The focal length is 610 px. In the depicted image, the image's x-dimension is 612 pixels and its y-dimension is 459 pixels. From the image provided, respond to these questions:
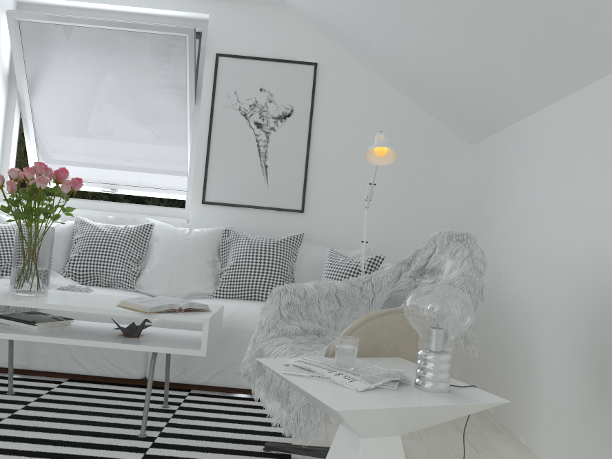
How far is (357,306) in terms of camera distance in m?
2.64

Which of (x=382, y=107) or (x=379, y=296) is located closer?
(x=379, y=296)

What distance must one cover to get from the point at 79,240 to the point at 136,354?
1001mm

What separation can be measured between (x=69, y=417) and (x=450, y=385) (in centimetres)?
182

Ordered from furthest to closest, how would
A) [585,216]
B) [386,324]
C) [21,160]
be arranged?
[21,160] > [585,216] > [386,324]

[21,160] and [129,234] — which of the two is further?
[21,160]

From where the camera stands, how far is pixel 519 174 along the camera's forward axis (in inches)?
129

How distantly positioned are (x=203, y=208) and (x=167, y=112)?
0.81 meters

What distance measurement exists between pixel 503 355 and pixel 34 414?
233cm

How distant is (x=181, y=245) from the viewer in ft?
12.5

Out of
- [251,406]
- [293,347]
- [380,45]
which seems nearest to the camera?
[293,347]

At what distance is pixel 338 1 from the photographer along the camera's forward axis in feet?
11.7

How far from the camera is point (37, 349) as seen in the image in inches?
127

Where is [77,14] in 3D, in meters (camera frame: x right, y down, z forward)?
(-1.67, -1.57, 4.46)

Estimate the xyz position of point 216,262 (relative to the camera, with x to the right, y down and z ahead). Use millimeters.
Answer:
(-563, 210, 3870)

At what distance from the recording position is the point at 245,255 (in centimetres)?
378

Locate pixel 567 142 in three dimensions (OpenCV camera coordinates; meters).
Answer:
(1.16, -0.39, 2.69)

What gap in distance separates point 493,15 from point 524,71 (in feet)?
1.24

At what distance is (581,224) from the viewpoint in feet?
8.17

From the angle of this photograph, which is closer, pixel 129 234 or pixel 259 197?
pixel 129 234

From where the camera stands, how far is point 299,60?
14.2ft

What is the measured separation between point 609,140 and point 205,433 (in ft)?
6.66

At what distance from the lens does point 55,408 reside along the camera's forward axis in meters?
2.82
